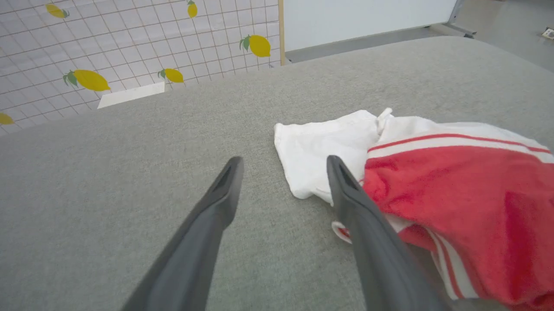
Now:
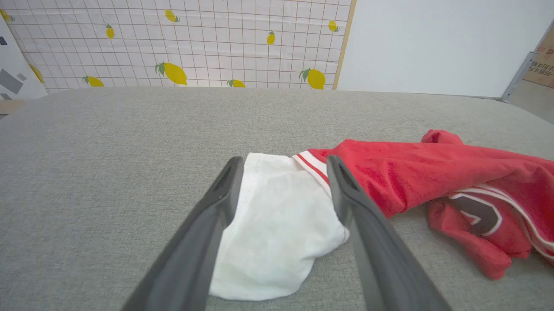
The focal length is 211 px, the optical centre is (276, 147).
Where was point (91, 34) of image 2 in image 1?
out of view
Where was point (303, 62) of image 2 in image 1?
[239, 29]
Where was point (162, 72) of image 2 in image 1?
[75, 83]
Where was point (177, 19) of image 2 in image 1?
[66, 13]
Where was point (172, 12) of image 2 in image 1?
[56, 6]
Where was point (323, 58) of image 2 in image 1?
[260, 19]
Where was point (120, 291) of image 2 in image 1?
out of view
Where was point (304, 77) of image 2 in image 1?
[246, 47]
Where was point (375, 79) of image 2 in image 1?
[323, 29]
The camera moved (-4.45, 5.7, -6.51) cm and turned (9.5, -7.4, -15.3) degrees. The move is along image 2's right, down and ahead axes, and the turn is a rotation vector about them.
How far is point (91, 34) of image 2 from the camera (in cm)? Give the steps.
In image 1: out of view, so can't triangulate
Depth by eye ≈ 74.4 cm
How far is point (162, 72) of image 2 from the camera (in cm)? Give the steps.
In image 1: (75, 83)
Lens distortion: too large to triangulate
Depth by eye ≈ 85.5 cm
